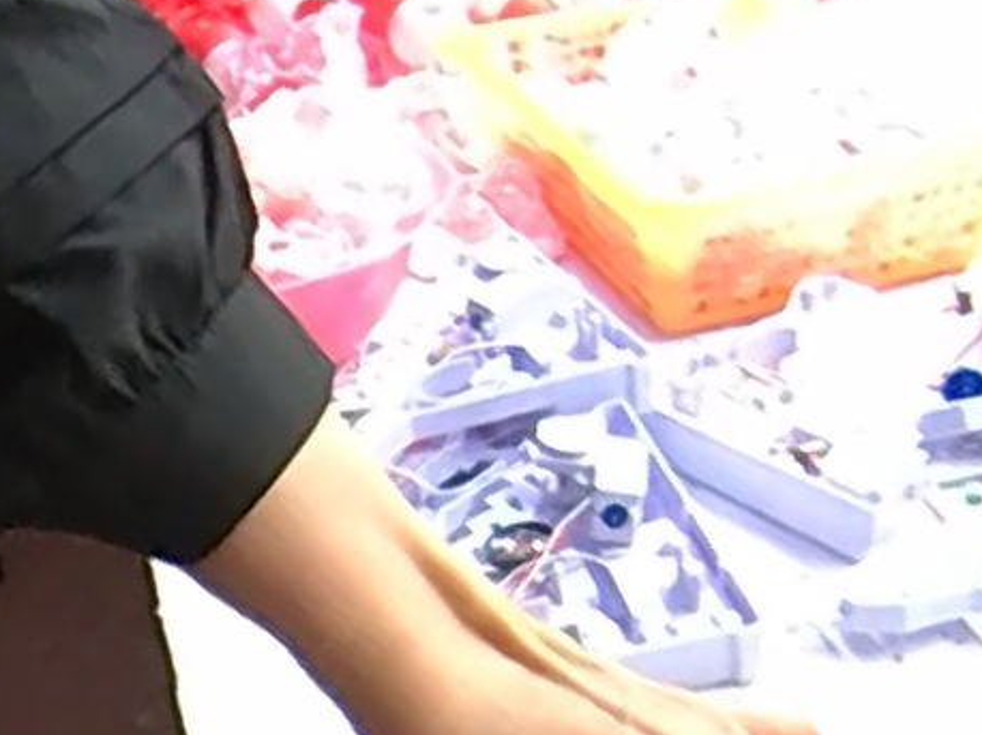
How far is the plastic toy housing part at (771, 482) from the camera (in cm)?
58.7
